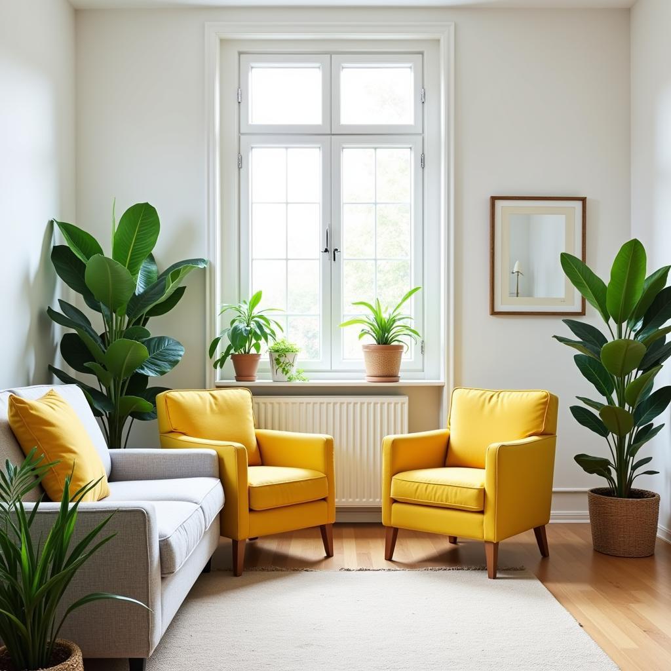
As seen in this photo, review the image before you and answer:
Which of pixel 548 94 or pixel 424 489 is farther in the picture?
pixel 548 94

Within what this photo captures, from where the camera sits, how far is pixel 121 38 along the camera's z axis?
4137mm

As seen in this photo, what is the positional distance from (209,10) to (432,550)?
3320 mm

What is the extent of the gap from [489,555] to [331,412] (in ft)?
4.25

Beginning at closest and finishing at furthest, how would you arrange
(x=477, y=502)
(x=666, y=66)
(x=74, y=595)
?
(x=74, y=595)
(x=477, y=502)
(x=666, y=66)

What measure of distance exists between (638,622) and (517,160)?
103 inches

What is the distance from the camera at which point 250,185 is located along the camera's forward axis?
4.32 m

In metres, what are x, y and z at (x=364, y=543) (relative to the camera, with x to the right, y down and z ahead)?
(0.16, 1.12, 3.75)

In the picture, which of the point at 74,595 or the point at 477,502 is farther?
the point at 477,502

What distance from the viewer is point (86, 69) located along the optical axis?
413 centimetres

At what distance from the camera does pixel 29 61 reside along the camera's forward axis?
3.45 m

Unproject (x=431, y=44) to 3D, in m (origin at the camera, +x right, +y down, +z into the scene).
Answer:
(0.58, -1.77, 4.24)

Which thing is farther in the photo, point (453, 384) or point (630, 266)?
point (453, 384)

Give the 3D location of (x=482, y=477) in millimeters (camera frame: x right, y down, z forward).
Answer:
(691, 667, 3273)

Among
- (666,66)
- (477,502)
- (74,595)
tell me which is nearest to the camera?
(74,595)

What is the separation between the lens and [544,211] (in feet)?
13.6

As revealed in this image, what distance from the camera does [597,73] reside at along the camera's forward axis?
13.7ft

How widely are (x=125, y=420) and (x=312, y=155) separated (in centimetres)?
194

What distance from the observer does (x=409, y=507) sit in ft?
11.0

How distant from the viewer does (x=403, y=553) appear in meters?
3.56

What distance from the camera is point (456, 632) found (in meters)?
2.57

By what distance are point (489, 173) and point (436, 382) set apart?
1.28 metres

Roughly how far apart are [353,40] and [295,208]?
1061 millimetres
